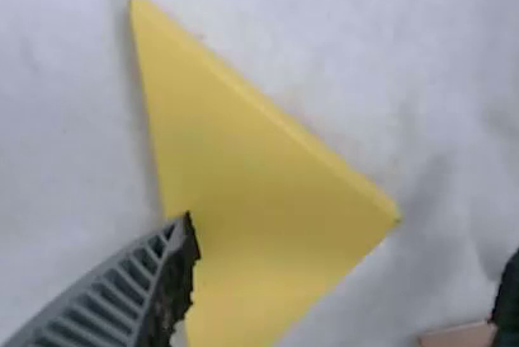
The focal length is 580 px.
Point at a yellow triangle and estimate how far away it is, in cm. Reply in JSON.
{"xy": [287, 219], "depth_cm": 12.5}
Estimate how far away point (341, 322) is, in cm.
14.3
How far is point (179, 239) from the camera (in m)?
0.117
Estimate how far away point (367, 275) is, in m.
0.136
